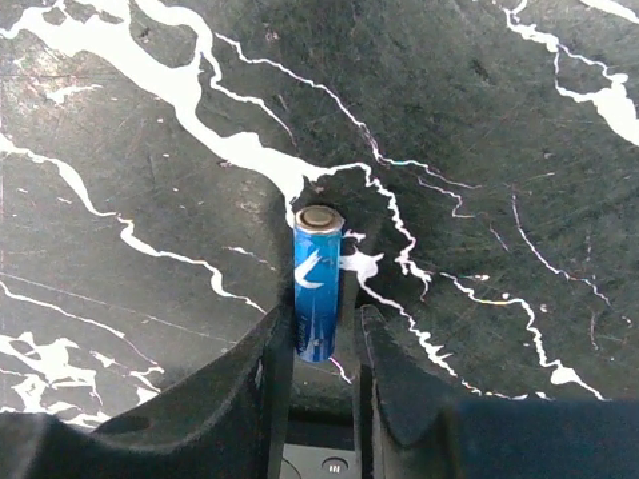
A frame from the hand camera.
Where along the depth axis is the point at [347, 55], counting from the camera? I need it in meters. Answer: 0.110
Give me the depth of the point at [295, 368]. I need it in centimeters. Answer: 16.5
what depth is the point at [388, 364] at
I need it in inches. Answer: 3.9
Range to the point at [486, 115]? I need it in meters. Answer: 0.114
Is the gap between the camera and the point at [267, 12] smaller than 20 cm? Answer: yes
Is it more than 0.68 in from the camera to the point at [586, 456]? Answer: yes
